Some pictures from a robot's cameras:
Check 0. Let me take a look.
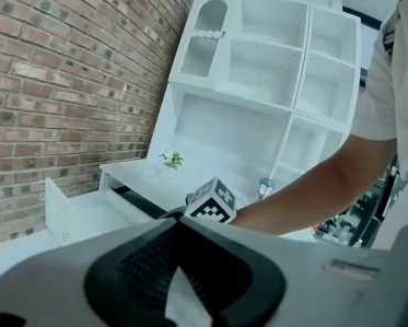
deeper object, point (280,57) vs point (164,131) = point (164,131)
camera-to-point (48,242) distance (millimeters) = 605
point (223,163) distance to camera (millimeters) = 1162
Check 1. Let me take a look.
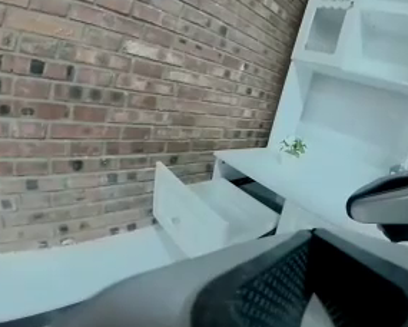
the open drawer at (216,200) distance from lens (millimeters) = 923
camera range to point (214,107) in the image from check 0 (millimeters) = 1121
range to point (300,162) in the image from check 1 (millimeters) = 1014
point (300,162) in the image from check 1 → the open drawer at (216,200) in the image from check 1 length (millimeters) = 452
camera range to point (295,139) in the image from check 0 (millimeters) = 994
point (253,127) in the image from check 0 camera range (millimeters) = 1072
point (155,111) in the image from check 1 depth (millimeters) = 882
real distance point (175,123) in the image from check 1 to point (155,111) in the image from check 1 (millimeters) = 109
